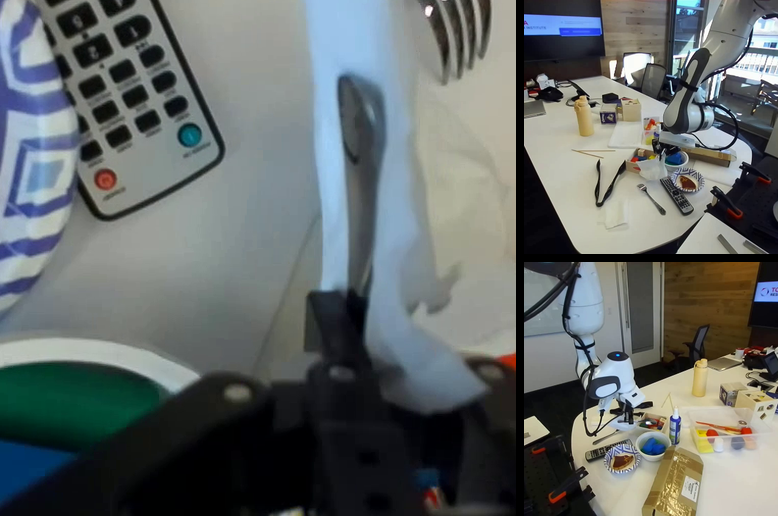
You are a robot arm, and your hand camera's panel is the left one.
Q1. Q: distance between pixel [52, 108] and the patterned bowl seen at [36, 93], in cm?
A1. 0.6 centimeters

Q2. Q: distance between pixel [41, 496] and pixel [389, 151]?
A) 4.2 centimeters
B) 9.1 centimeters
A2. B

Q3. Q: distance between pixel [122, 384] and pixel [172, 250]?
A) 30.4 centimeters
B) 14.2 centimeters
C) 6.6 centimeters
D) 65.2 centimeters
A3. C

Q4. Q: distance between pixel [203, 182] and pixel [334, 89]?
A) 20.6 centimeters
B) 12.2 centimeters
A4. B

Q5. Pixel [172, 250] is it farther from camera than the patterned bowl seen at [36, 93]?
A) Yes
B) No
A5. A

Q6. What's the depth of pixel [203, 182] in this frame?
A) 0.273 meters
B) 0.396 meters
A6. A

